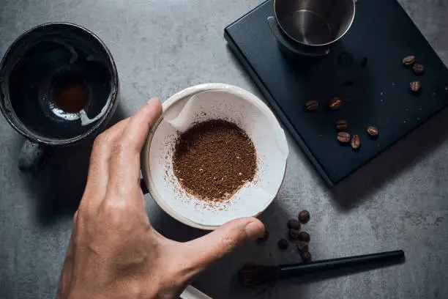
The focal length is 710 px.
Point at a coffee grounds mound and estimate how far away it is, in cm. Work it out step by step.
Position in the image: (214, 160)
Edges: (173, 169), (255, 149)
Apparent size = √((255 − 173)² + (169 − 149)²) = 84 px
True size ≈ 6.9 cm
Depth = focal length × true size ÷ apparent size = 710 × 6.9 ÷ 84 = 58.3 cm
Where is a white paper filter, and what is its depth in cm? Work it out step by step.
Position in the image: (245, 121)
Edges: (151, 191), (276, 121)
Apparent size = √((276 − 151)² + (191 − 121)²) = 143 px
True size ≈ 11.6 cm
Depth = focal length × true size ÷ apparent size = 710 × 11.6 ÷ 143 = 57.6 cm
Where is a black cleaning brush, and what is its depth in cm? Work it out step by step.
Position in the image: (312, 267)
Edges: (240, 278), (404, 254)
Apparent size = √((404 − 240)² + (278 − 254)²) = 166 px
True size ≈ 14.5 cm
Depth = focal length × true size ÷ apparent size = 710 × 14.5 ÷ 166 = 62.0 cm
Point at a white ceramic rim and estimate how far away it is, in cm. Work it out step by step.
Position in the image: (154, 128)
Edges: (158, 204), (237, 87)
Apparent size = √((237 − 158)² + (204 − 87)²) = 141 px
True size ≈ 11.2 cm
Depth = focal length × true size ÷ apparent size = 710 × 11.2 ÷ 141 = 56.4 cm
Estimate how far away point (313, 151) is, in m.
0.62
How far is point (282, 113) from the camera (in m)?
0.63
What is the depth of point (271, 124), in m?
0.57
